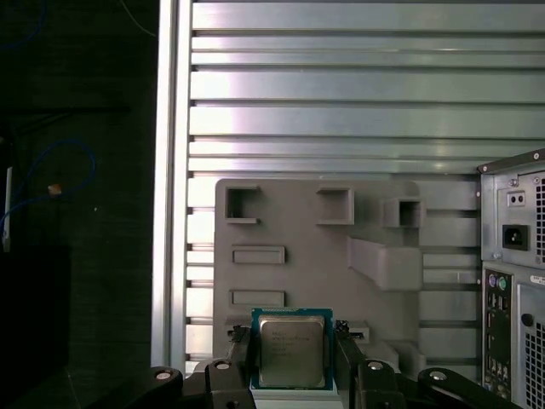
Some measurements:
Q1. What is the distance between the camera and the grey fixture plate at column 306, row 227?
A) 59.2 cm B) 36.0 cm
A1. B

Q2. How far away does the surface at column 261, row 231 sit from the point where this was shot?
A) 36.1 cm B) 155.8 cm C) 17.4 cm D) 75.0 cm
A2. A

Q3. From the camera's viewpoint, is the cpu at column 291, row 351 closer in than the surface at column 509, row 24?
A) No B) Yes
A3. B

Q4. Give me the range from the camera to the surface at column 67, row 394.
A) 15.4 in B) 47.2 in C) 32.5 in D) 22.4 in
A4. B

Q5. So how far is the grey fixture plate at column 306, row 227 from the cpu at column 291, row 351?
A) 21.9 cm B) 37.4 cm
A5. A

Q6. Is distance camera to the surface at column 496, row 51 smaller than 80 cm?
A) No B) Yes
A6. B

